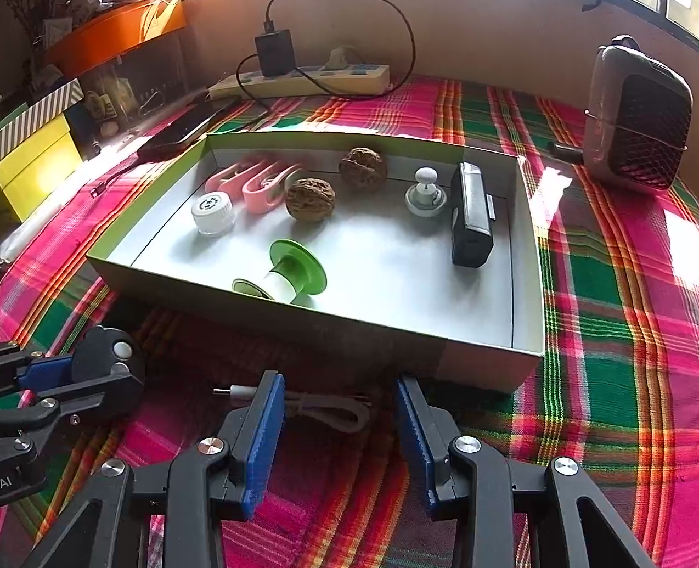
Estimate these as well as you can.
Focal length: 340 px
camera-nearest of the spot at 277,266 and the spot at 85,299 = spot at 277,266
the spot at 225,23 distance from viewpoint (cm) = 43.2
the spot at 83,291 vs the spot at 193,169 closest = spot at 83,291
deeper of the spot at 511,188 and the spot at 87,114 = spot at 87,114
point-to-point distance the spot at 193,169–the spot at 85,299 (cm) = 13.2
